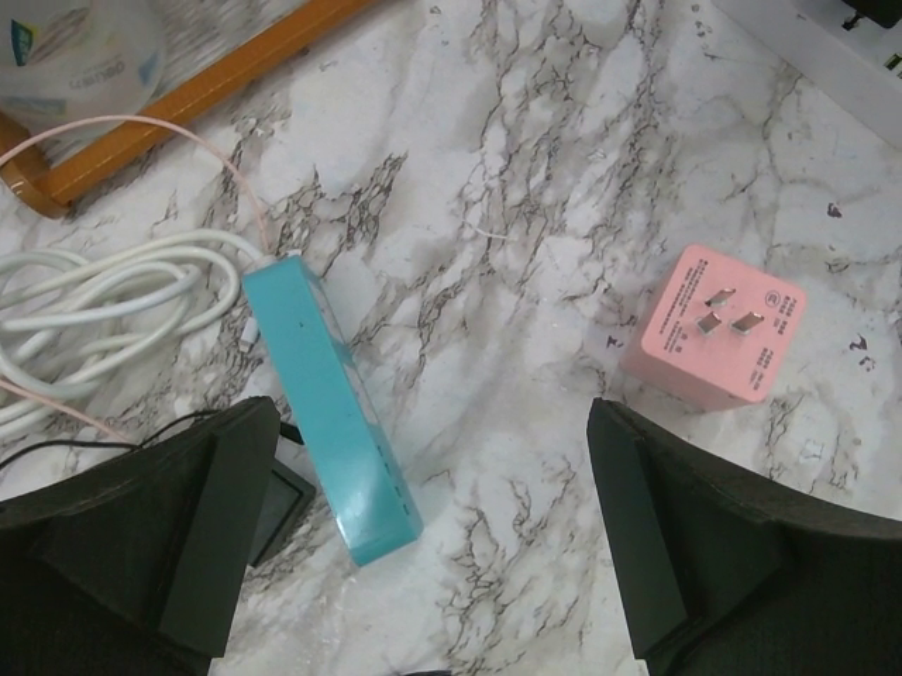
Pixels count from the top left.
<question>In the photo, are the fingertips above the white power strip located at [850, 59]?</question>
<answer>no</answer>
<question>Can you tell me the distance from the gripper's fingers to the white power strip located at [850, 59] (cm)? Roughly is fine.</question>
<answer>about 33 centimeters</answer>
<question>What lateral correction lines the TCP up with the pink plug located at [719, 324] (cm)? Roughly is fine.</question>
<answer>right by 13 centimeters</answer>
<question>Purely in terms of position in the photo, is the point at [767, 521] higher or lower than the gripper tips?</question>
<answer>lower</answer>
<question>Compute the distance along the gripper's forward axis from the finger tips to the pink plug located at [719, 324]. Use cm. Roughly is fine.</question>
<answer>about 9 centimeters</answer>
